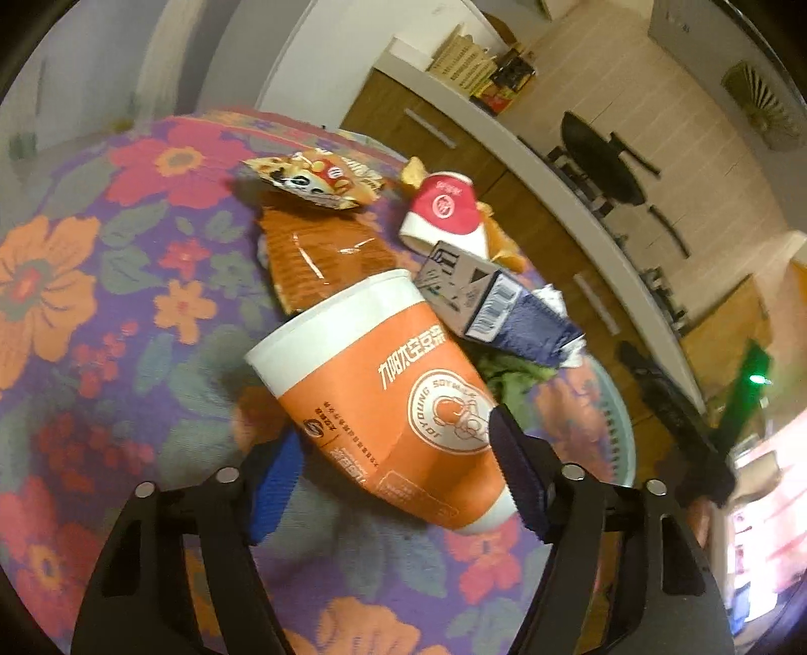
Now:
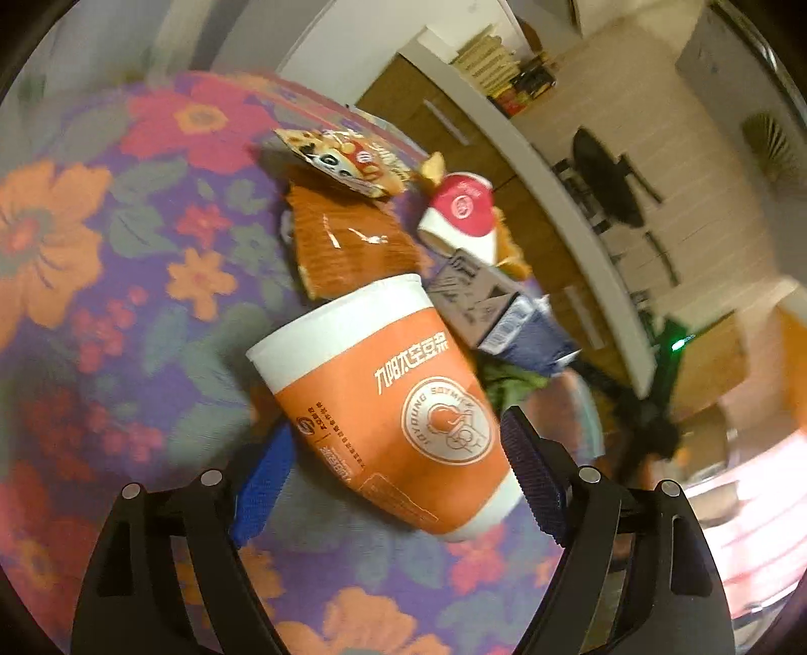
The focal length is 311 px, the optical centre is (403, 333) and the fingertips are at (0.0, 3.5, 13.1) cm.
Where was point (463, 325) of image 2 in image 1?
[449, 315]
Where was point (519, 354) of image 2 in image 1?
[514, 341]
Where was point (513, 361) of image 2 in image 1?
[509, 349]
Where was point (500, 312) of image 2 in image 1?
[483, 295]
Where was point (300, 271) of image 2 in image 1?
[276, 289]
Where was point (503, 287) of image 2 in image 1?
[483, 269]
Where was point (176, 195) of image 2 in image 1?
[159, 234]
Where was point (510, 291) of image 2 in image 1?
[490, 271]
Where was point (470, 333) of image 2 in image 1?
[456, 321]
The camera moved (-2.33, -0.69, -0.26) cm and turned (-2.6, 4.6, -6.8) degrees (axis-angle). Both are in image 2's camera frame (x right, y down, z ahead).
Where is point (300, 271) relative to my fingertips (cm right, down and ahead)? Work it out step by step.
Match in image 1: (276, 289)
Lens distortion: small
Without the rotation = (276, 289) rotated by (2.6, -4.6, 6.8) degrees = (252, 256)
Disparity in x = 252 - 300 = -48 px
Pixels from centre = 252 - 403 = -151 px
Depth = (focal length * move right - pixels from centre * move ahead) / disparity = (311 * (-2.33) - (-151) * (-0.26)) / (-48) = (-724.63 - 39.26) / (-48) = -763.89 / (-48) = 15.9 cm
Right of the camera ≈ -5.5 cm
Down from the camera ≈ -3.4 cm
Offset = (right, down, depth) - fingertips = (-5.5, -3.4, 15.9) - (0.0, 3.5, 13.1) = (-5.5, -6.9, 2.8) cm
If I closed now, would that point be between the fingertips? no
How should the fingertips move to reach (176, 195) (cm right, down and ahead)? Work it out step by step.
Match in image 1: (159, 234)
Lens distortion: too large to triangulate
Depth by eye ≈ 12.0 cm
Right of the camera ≈ -12.1 cm
Down from the camera ≈ -7.3 cm
Offset = (right, down, depth) - fingertips = (-12.1, -7.3, 12.0) - (0.0, 3.5, 13.1) = (-12.1, -10.8, -1.1) cm
If I closed now, would that point be between the fingertips? no
